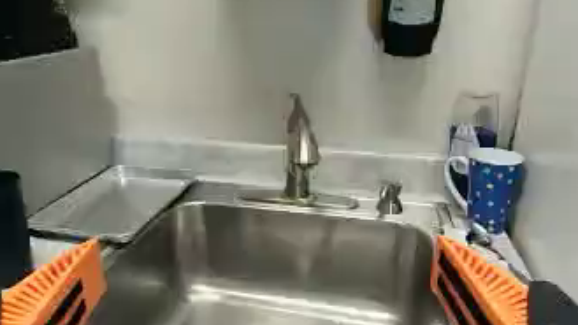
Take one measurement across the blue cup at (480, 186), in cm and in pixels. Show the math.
Actual span: about 14.4 cm
Endpoints: (445, 178), (515, 195)
Span in the image = sqrt((515 - 445)^2 + (195 - 178)^2) = 72 px
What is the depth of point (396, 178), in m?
0.938
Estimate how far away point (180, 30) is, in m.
0.978
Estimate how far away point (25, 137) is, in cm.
78.1
